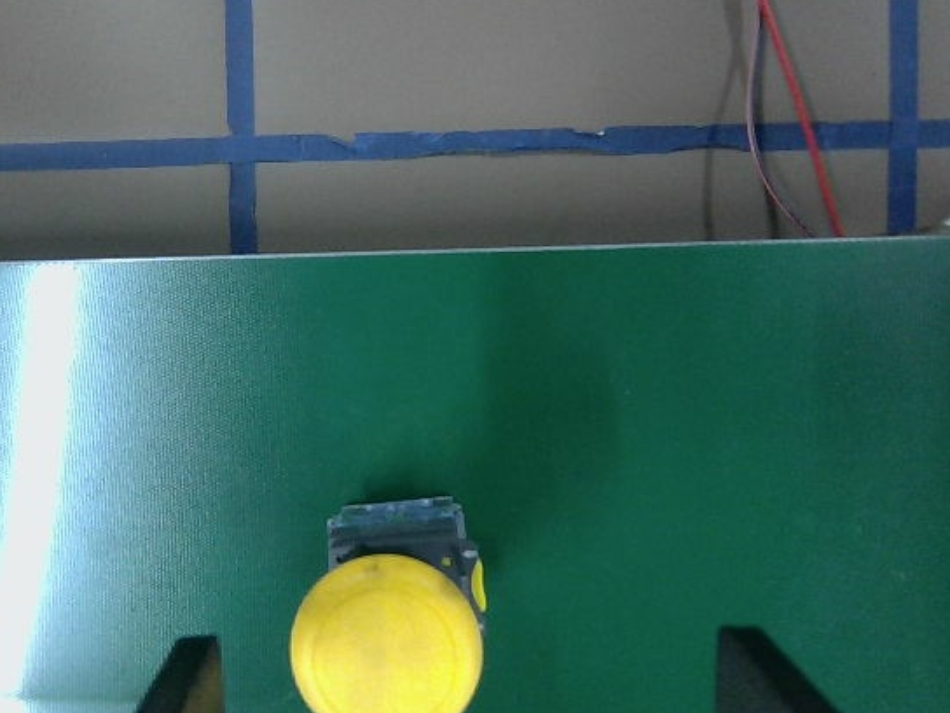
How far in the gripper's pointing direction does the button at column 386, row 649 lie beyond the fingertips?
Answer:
around 10mm
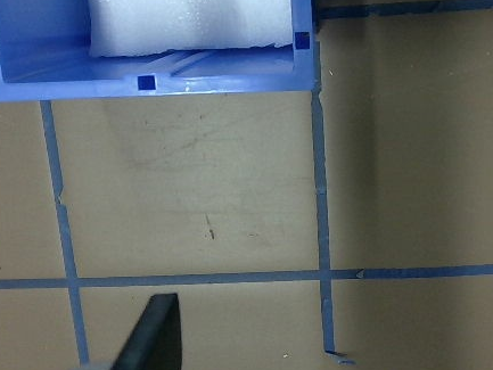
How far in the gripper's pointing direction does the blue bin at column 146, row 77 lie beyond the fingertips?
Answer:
around 164mm
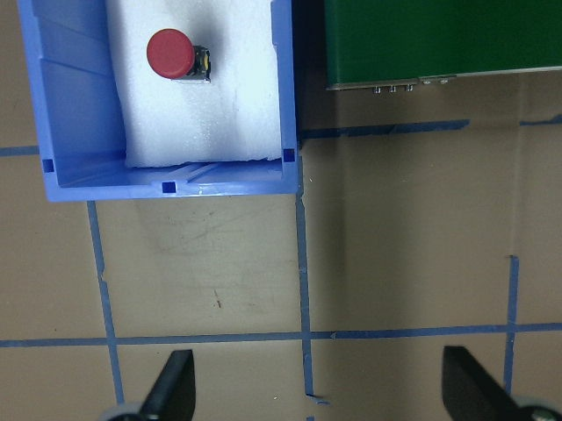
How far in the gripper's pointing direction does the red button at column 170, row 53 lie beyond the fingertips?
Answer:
around 184mm
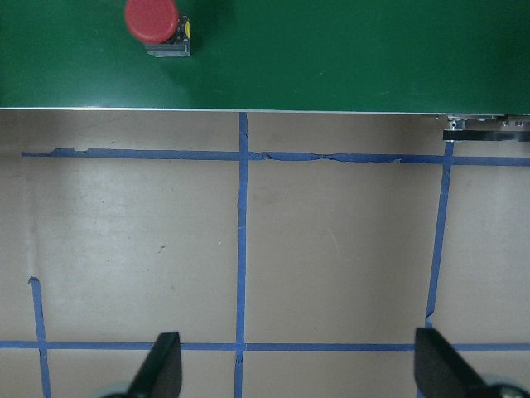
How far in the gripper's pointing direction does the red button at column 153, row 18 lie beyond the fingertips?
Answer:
around 153mm
